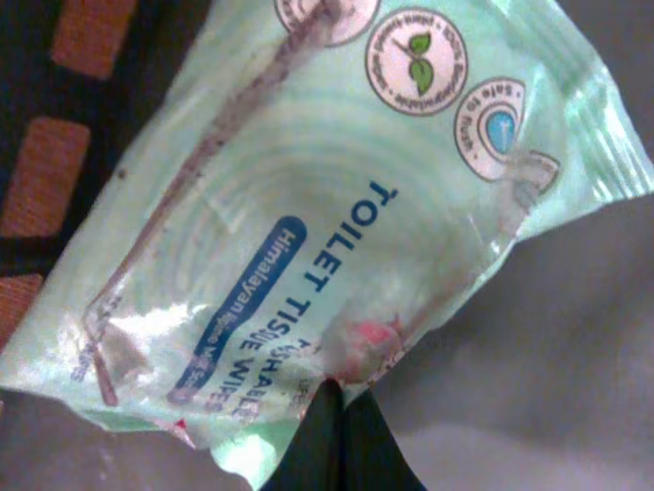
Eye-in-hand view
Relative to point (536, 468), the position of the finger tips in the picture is higher.
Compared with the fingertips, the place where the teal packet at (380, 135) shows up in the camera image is higher.
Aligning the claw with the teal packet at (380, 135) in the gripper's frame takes 0.7 cm to the right and 5.6 cm up.
